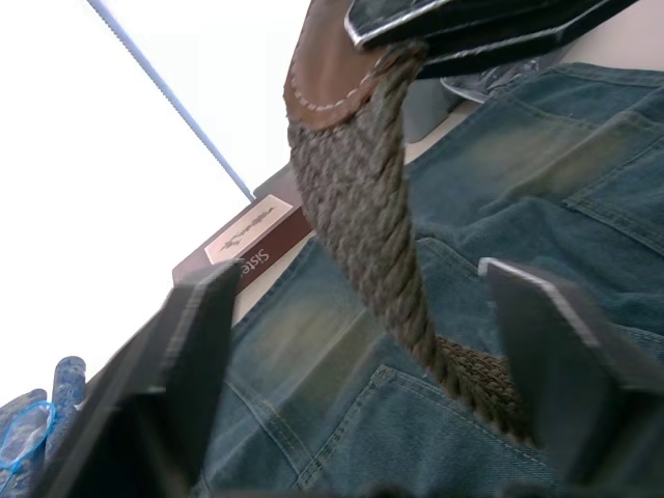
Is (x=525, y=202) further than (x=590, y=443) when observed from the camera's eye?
Yes

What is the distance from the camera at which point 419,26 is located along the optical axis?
2.85 inches

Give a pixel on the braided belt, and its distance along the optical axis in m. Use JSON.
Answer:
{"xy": [384, 260], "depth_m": 0.089}

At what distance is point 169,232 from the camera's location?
0.725m

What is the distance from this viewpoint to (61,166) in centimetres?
65.1

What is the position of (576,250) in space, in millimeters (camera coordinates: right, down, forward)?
(156, 0, 259)

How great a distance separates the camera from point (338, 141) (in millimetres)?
89

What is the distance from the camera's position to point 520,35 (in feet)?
0.246

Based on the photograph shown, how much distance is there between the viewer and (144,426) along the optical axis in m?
0.065

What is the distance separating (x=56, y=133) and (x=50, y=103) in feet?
0.149

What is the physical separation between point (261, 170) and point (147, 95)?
224 mm

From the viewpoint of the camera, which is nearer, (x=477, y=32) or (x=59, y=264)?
(x=477, y=32)

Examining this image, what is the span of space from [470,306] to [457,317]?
0.012 metres

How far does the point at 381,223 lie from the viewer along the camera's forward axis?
0.284 ft

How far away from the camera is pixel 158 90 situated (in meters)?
0.672

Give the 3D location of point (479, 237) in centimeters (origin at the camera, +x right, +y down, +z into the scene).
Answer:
(11.2, -1.0, 31.1)

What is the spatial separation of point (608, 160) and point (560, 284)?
0.945 ft

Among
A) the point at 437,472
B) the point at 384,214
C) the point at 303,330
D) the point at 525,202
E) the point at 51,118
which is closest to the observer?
the point at 384,214
